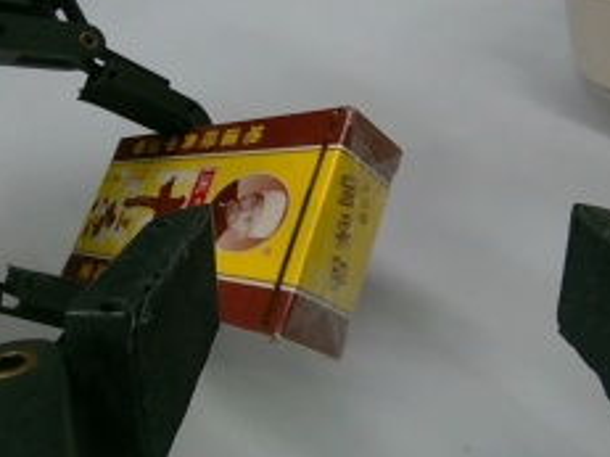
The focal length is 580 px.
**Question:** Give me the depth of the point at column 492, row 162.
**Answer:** Approx. 21.0 centimetres.

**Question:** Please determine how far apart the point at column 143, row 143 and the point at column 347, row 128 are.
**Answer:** Approx. 9.3 centimetres.

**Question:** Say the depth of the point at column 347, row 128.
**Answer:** Approx. 14.5 centimetres.

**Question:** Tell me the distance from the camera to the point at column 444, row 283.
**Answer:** Approx. 18.9 centimetres.

